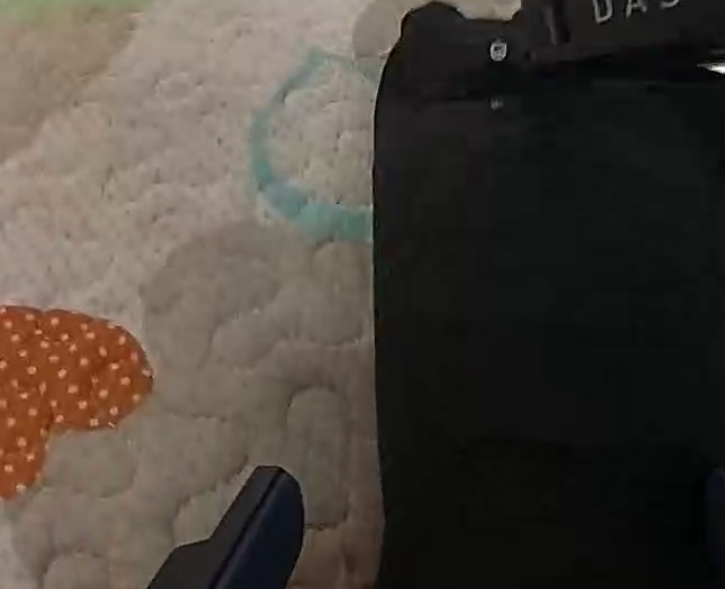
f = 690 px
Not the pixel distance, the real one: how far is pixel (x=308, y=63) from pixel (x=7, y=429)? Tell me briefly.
Roughly 16.0 centimeters in a straight line.
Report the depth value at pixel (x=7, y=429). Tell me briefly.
Close to 13.9 centimeters.
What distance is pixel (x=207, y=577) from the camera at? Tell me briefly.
About 8.7 centimeters.
